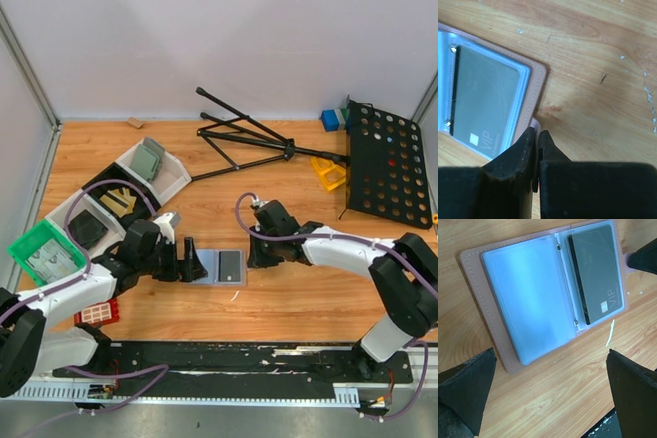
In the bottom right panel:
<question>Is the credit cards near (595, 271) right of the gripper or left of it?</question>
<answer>Right.</answer>
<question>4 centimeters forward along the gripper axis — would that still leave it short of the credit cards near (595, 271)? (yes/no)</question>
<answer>Yes.</answer>
